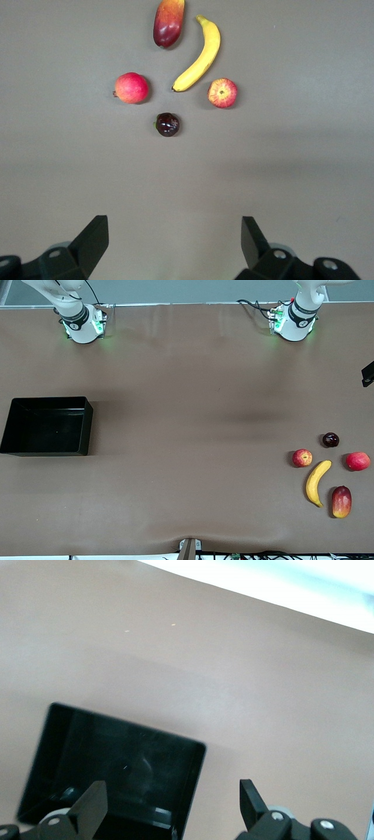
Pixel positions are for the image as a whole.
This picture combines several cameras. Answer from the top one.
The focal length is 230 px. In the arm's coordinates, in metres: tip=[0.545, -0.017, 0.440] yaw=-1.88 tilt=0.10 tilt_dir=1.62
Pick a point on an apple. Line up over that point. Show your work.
Apple: pixel (222, 93)
Spot straight below the gripper: (200, 145)
Gap right in the image: about 0.056 m
Gap up in the image: about 0.126 m
Image right, in the arm's axes = (cos(yaw), sin(yaw)) = (cos(-1.88), sin(-1.88)) = (-0.304, -0.953)
Image up, in the arm's axes = (-sin(yaw), cos(yaw)) = (0.953, -0.304)
Move = gap right * image right + gap up * image up = 0.056 * (-0.304, -0.953) + 0.126 * (0.953, -0.304) = (0.103, -0.092) m
New position = tip + move = (0.545, -0.017) + (0.103, -0.092) = (0.648, -0.109) m
Distance to move = sqrt(0.103^2 + (-0.092)^2) = 0.138 m
Already lined up (within 0.02 m)? 0.138 >= 0.02, so no
